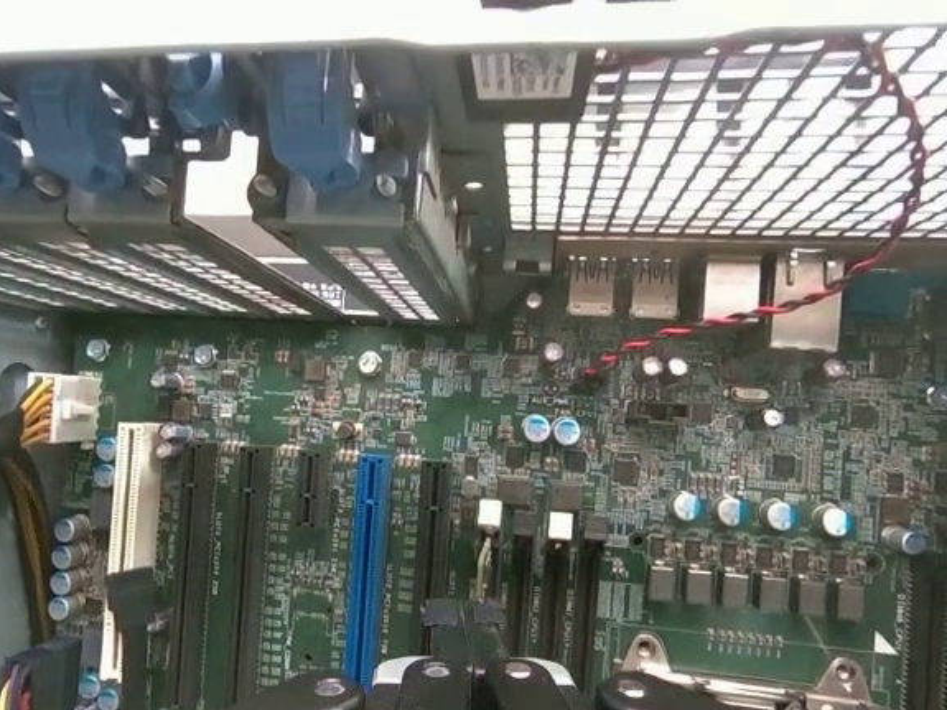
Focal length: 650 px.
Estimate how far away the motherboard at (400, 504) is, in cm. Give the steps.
True size ~ 27.9 cm
Endpoints: (68, 494), (936, 521)
Apparent size = sqrt((936 - 68)**2 + (521 - 494)**2) = 868 px
Distance from the camera = focal length * true size / apparent size = 650 * 27.9 / 868 = 20.9 cm
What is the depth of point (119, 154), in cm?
10.5
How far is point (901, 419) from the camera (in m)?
0.188
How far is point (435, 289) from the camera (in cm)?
15.5
